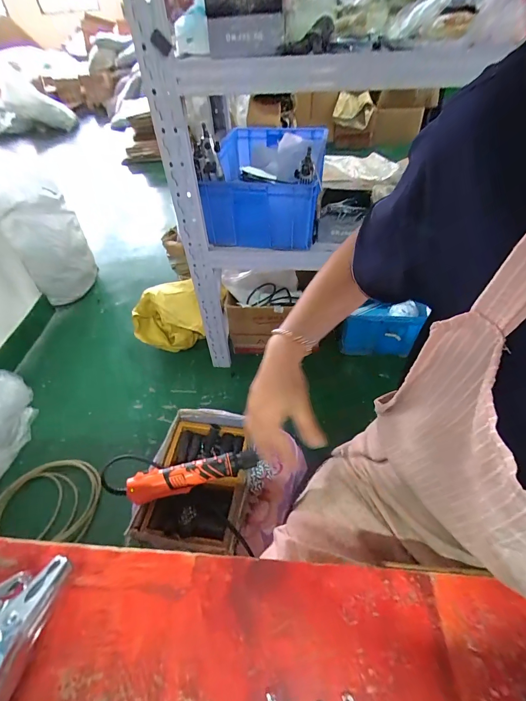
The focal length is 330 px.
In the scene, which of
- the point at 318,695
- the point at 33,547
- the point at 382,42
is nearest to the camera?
the point at 318,695

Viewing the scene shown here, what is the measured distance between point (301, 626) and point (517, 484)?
8.05 inches

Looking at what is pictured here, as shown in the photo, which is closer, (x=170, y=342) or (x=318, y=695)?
(x=318, y=695)

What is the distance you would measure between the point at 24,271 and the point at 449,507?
1.92m

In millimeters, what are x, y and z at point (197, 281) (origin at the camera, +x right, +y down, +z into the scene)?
(-227, -238, 1127)

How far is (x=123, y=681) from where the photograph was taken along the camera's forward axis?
0.786 feet

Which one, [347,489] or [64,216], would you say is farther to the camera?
[64,216]

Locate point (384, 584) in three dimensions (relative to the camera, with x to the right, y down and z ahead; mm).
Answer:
(101, 195, 273)

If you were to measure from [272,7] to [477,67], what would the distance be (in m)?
0.46

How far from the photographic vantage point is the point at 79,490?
1144 millimetres

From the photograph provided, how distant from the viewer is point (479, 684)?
0.23 metres

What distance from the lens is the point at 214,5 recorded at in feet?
2.48

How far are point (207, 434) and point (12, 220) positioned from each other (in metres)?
1.36

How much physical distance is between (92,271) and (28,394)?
36.21 inches

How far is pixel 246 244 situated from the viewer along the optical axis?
1.05m

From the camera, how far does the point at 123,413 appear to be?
1478mm

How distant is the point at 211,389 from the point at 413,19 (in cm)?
135.1

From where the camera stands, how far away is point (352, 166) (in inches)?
50.75

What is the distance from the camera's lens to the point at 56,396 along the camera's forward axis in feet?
4.84

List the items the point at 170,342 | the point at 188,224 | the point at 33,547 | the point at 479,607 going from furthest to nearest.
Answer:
the point at 170,342 → the point at 188,224 → the point at 33,547 → the point at 479,607

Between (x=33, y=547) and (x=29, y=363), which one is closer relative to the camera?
(x=33, y=547)

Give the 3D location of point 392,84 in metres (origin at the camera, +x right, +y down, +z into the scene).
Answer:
(0.294, -0.602, 0.740)

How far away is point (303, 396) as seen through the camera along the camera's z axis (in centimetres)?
40.1
